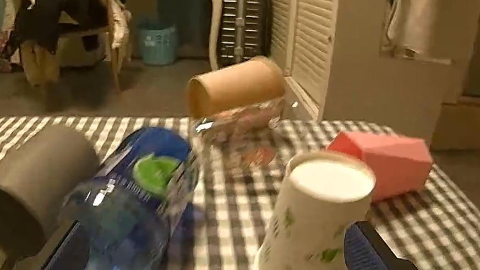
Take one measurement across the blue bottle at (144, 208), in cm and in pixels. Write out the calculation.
Real size: about 6.0 cm
Opposite edges: (102, 166), (171, 235)
Size in pixels = sqrt((171 - 102)^2 + (235 - 166)^2) = 98 px
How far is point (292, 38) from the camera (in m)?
1.920
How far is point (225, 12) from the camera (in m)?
2.233
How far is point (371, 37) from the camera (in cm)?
118.0
